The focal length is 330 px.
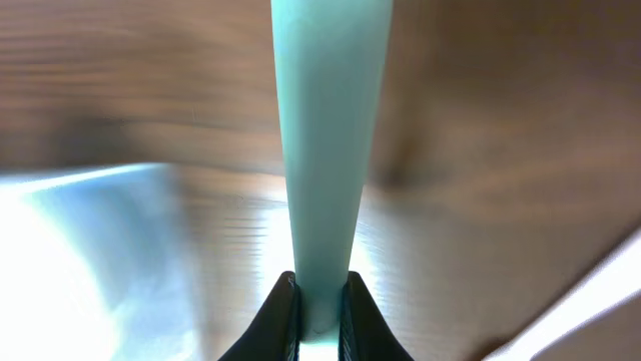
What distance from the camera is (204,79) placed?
18.7 cm

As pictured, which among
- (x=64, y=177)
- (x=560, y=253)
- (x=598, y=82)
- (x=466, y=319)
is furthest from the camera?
(x=64, y=177)

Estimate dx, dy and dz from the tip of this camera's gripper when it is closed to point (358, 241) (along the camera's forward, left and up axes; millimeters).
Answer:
(97, -24, -2)

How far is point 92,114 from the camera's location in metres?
0.209

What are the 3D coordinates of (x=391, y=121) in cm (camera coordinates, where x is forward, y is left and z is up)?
(17.1, -3.9, 3.0)

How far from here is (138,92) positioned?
0.198 metres

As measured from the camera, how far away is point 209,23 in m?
0.178

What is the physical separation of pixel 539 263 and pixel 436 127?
0.301 ft

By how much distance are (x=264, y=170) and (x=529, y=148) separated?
14.0 centimetres

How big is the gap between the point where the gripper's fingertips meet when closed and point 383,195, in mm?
98

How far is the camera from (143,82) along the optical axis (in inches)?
7.70

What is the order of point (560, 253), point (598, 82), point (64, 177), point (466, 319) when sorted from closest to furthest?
point (598, 82)
point (560, 253)
point (466, 319)
point (64, 177)

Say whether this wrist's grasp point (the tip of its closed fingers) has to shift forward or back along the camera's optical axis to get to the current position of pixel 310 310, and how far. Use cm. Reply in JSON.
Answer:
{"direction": "back", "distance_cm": 1.9}

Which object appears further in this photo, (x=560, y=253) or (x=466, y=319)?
(x=466, y=319)

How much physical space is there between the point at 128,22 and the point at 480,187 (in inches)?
8.59

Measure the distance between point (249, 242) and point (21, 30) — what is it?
0.647 feet

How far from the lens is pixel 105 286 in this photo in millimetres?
242

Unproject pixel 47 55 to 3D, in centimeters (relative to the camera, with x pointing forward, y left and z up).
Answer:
(20.5, 17.2, 7.9)

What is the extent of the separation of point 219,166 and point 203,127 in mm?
25

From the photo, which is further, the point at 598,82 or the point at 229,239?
the point at 229,239

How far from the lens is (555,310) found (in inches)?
6.86

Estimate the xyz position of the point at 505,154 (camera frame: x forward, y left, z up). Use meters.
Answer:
(0.163, -0.094, 0.012)

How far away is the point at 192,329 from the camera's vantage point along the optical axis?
0.236 metres

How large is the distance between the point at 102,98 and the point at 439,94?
20.2 centimetres

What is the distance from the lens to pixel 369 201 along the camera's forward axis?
7.24 inches

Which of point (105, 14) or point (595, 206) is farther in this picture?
point (105, 14)

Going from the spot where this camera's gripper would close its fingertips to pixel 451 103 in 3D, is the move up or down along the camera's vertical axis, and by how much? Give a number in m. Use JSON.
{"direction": "up", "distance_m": 0.073}
